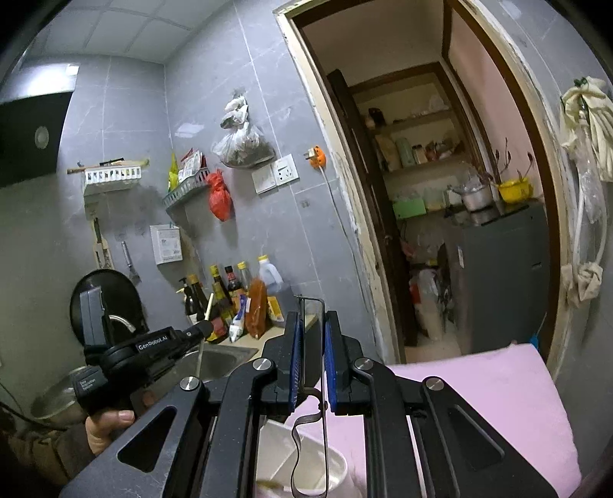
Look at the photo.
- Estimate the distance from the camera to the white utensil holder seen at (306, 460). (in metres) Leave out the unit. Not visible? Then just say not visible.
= 0.192
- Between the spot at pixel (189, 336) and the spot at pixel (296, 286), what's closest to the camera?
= spot at pixel (189, 336)
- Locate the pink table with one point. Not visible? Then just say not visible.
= (478, 390)
